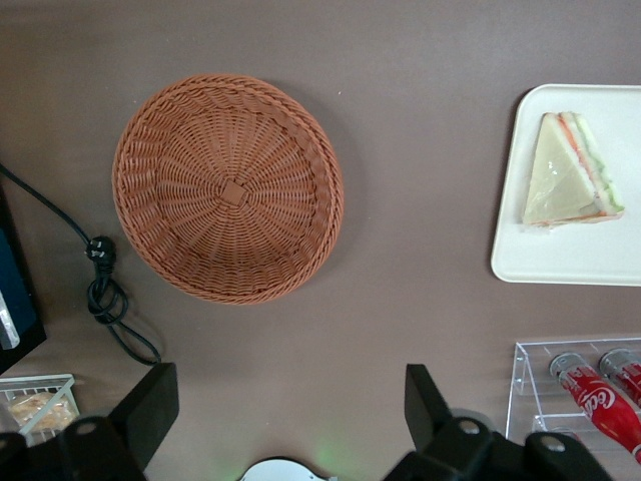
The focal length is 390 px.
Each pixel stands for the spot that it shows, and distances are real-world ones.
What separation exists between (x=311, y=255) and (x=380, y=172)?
144mm

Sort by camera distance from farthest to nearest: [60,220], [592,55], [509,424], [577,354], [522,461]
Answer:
[509,424] → [577,354] → [60,220] → [592,55] → [522,461]

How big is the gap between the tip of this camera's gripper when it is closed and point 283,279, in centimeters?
36.9

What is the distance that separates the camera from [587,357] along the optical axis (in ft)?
1.991

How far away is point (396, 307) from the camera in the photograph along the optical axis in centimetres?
59.1

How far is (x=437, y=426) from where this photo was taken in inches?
4.40

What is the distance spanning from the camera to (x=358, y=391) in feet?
2.120

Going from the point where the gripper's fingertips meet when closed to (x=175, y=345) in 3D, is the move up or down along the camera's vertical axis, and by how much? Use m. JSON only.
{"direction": "down", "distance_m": 0.109}

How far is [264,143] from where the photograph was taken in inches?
19.63

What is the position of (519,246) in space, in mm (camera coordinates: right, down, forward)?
(278, 0, 548)

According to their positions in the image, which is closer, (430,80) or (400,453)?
(430,80)

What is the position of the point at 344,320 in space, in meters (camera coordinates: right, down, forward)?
(0.032, 0.115, 0.602)

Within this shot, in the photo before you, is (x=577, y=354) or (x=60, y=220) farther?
(x=577, y=354)

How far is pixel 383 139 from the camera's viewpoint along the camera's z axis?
0.510 metres

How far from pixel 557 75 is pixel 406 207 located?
243mm

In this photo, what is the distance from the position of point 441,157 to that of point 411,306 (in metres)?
0.222

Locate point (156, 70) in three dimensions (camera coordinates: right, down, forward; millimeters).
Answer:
(-212, -223, 491)

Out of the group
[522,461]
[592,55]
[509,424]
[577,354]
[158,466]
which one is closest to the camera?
[522,461]

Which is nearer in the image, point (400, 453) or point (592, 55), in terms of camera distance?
point (592, 55)

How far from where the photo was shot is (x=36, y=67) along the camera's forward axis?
19.53 inches

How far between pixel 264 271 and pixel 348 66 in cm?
29.1

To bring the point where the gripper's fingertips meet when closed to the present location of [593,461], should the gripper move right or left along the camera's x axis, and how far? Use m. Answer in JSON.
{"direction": "right", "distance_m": 0.076}

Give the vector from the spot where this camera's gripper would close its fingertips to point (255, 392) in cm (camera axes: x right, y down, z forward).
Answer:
(-10.2, 19.5, 49.1)

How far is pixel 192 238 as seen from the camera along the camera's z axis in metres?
0.550

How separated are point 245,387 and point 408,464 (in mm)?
617

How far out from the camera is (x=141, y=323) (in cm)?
61.7

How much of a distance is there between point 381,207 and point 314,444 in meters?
0.442
